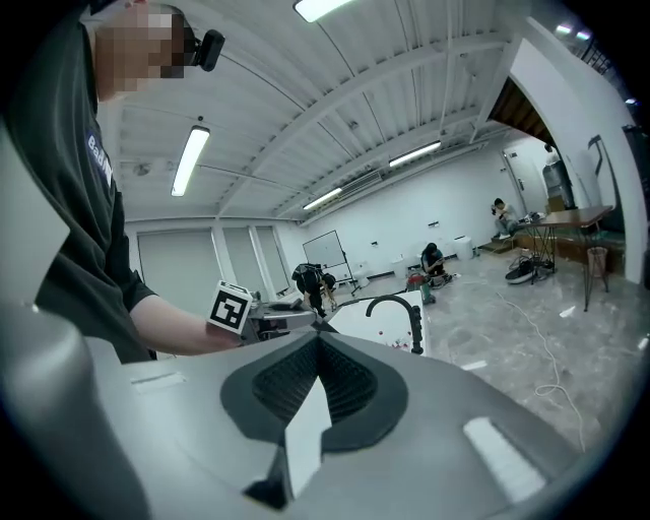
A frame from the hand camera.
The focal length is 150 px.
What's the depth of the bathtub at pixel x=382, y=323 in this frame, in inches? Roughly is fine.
approx. 50 inches
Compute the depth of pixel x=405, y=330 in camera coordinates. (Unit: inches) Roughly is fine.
approx. 46 inches
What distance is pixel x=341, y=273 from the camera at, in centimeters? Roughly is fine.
approx. 519 centimeters
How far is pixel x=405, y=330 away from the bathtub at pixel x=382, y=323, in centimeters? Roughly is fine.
approx. 22 centimeters
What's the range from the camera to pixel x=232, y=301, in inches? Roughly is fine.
approx. 9 inches
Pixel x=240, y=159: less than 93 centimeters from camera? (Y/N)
N
